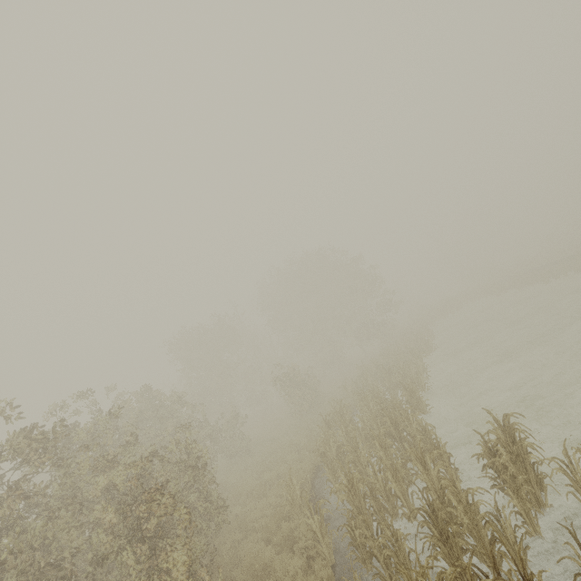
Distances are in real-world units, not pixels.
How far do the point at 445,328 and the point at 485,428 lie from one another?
24.3 metres

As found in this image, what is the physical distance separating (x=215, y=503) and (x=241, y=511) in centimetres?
246

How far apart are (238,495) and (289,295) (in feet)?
81.2

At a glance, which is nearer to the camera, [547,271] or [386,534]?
[386,534]

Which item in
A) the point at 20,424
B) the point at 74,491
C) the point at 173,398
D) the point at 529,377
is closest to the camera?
the point at 74,491

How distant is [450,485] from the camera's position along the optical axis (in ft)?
18.4

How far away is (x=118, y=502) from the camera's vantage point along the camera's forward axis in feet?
24.0

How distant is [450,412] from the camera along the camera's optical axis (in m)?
12.9

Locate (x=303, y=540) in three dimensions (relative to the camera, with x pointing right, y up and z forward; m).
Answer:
(0.35, -6.58, 7.65)

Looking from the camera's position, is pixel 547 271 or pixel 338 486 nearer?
pixel 338 486

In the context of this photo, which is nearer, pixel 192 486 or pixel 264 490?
pixel 192 486

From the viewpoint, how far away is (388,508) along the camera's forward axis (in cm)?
763

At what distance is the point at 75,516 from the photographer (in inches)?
283

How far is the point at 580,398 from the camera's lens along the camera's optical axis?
9.70 m

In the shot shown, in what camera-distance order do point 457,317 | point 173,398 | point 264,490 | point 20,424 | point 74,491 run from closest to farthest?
point 74,491 → point 264,490 → point 173,398 → point 457,317 → point 20,424

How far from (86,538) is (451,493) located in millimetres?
8382

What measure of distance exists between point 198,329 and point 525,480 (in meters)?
31.4

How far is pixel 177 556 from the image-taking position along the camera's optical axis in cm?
622

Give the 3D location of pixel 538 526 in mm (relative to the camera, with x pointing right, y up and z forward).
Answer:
(4541, -4325, 5312)

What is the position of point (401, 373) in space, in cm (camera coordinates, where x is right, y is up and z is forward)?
(636, -475, 1662)

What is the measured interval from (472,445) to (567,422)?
9.09 ft

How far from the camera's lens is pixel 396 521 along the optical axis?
24.6 feet

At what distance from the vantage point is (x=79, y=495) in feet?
26.3
